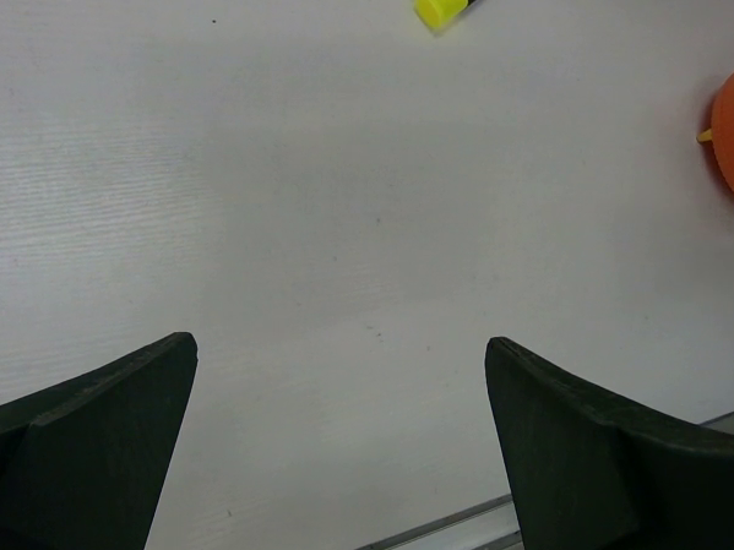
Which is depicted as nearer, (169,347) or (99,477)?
(99,477)

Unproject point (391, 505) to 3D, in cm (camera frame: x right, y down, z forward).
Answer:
(1.5, 14.0, 28.5)

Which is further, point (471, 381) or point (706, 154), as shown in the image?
point (706, 154)

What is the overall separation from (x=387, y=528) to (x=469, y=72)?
313 millimetres

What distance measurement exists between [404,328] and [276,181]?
0.121 meters

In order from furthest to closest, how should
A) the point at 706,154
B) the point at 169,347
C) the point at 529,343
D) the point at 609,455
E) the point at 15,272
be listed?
1. the point at 706,154
2. the point at 529,343
3. the point at 15,272
4. the point at 169,347
5. the point at 609,455

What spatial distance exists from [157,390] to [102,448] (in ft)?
0.087

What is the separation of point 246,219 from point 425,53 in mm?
177

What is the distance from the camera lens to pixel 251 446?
26.2 centimetres

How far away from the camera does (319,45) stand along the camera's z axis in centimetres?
31.2

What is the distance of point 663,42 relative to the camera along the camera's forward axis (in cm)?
43.1

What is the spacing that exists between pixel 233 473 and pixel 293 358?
0.232 feet

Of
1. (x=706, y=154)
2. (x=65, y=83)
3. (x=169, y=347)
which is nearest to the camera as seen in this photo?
(x=169, y=347)

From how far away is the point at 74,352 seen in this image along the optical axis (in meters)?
0.238

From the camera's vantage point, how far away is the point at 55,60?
0.256 m

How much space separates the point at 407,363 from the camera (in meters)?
0.302

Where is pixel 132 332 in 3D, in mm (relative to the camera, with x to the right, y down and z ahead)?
(-124, 31, 249)

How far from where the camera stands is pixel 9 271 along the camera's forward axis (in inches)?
9.19

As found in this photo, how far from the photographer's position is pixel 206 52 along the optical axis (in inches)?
11.24

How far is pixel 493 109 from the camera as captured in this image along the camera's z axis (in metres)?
0.354

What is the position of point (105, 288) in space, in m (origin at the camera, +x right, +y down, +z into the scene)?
(-0.138, 0.007, 0.248)

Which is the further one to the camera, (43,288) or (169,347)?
(43,288)

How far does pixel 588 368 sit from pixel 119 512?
33.2 centimetres
